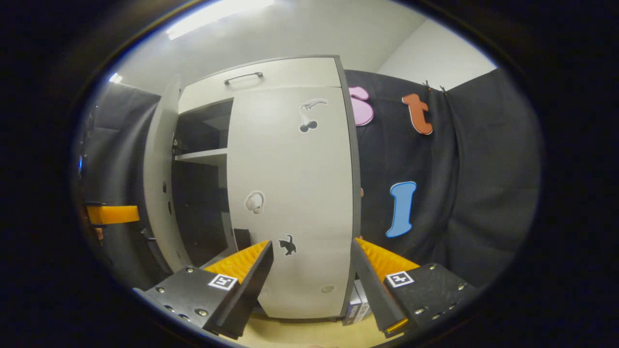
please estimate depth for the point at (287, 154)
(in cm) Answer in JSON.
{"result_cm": 29.4}
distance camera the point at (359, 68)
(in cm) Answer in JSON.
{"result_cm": 160.9}
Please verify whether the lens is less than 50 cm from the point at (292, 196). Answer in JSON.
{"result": true}
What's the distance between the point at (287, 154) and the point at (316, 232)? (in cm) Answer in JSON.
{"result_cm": 18.3}
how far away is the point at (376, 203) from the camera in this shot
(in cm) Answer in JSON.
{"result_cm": 62.3}
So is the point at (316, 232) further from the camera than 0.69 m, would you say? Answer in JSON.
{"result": false}
